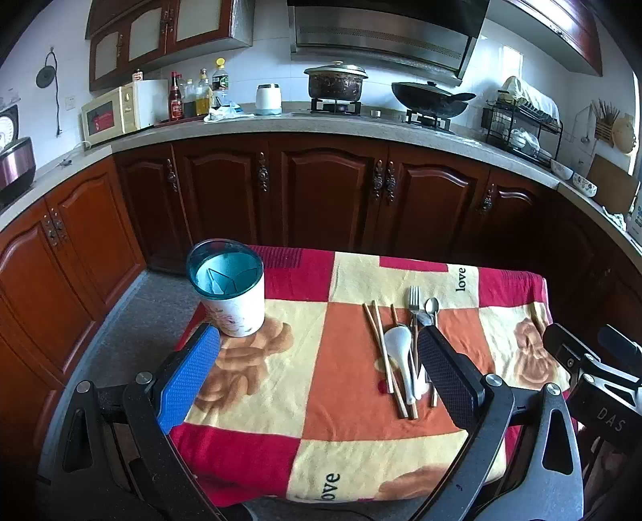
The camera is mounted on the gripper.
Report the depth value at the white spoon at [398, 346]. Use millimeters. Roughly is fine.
378 millimetres
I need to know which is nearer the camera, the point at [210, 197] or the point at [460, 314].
the point at [460, 314]
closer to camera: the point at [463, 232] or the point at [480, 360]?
the point at [480, 360]
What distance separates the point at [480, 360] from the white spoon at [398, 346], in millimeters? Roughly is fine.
180 millimetres
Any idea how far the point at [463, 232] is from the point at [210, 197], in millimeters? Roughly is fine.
1025 millimetres
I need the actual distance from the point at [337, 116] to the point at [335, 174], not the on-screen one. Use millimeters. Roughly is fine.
212 millimetres
